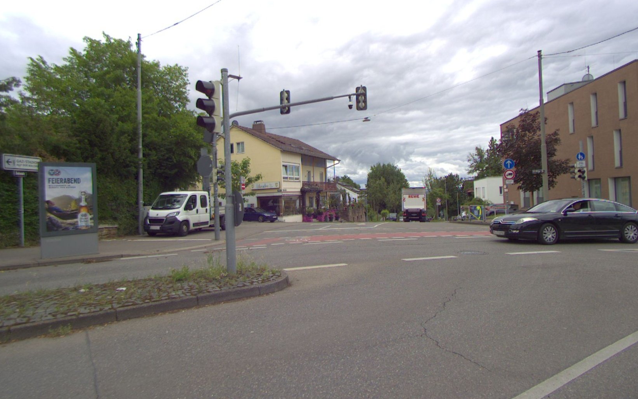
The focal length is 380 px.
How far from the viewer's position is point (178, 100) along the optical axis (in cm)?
2449

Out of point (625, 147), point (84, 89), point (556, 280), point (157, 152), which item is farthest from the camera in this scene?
point (625, 147)

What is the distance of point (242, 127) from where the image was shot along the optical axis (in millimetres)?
40149

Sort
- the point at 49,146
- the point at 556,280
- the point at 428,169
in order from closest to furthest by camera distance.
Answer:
the point at 556,280 < the point at 49,146 < the point at 428,169

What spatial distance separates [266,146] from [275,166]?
2.29 meters

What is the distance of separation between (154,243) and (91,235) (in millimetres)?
2927

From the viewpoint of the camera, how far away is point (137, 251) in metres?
11.3

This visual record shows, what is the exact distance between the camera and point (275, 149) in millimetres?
38700

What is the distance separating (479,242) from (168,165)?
16959mm

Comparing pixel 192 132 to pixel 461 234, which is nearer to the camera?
pixel 461 234

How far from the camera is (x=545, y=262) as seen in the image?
28.0 ft

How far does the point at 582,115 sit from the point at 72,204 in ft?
116

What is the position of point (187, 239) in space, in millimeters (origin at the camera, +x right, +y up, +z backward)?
(-5238, -1521, -14917)

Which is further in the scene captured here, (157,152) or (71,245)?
(157,152)

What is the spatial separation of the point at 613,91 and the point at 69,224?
3343 cm

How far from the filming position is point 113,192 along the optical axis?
17.7 meters

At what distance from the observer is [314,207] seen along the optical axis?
46.0 meters

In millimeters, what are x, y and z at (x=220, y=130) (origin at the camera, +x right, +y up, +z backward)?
(-1668, 1111, -6350)

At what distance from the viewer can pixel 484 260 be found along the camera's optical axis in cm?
893

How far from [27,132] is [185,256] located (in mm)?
9124

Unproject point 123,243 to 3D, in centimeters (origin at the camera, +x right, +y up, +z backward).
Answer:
(-701, -152, -1334)

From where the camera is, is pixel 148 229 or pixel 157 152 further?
pixel 157 152

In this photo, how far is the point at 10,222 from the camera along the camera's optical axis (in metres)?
13.2
